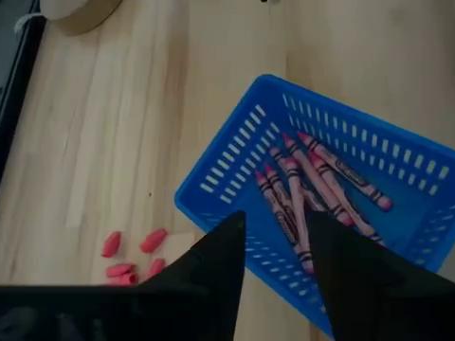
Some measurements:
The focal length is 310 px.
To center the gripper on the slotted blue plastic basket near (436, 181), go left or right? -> Right, no doubt.
